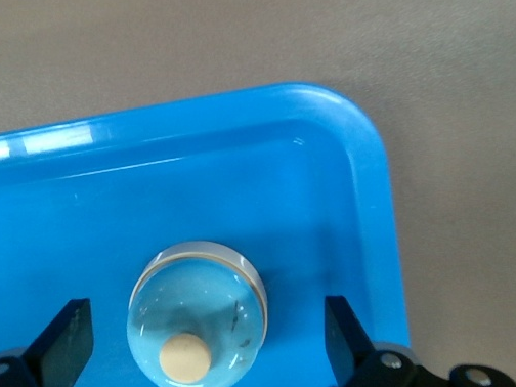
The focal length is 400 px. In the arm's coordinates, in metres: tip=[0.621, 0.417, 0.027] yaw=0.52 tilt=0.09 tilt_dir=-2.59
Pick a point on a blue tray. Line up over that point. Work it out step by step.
Blue tray: pixel (28, 220)
Where the gripper would land: (207, 304)
Error right in the picture ~ -0.093 m
Error up in the picture ~ 0.028 m
Picture right, in the arm's axes = (cos(yaw), sin(yaw)) = (cos(0.52), sin(0.52)) = (0.868, 0.497)
Picture up, in the arm's axes = (-sin(yaw), cos(yaw)) = (-0.497, 0.868)
Move = error right * picture right + error up * picture up = -0.093 * (0.868, 0.497) + 0.028 * (-0.497, 0.868) = (-0.095, -0.022) m
Target = tip + move = (0.621, 0.417) + (-0.095, -0.022) = (0.526, 0.395) m
Distance to move = sqrt((-0.095)**2 + (-0.022)**2) = 0.098 m
Lined up to begin with (within 0.02 m)? 0.098 >= 0.02, so no
